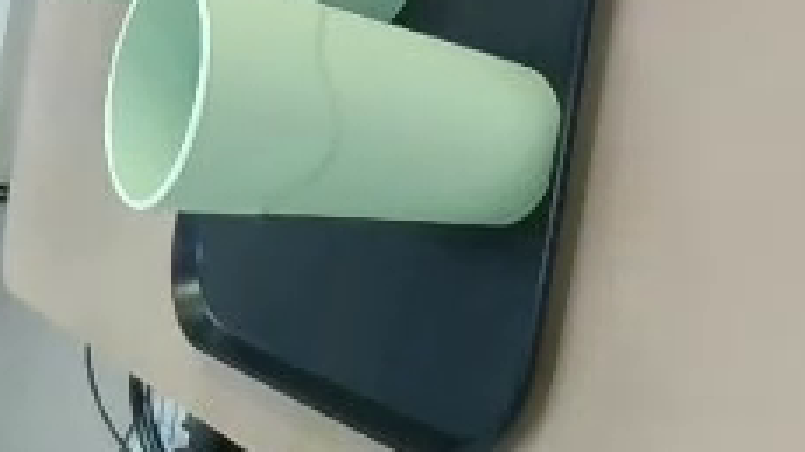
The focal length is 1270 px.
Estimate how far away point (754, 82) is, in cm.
40.4
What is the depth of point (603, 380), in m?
0.457
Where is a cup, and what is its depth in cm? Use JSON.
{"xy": [260, 99], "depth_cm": 40.5}
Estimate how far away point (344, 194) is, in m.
0.447
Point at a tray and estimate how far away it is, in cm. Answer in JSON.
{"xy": [400, 327], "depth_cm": 56.9}
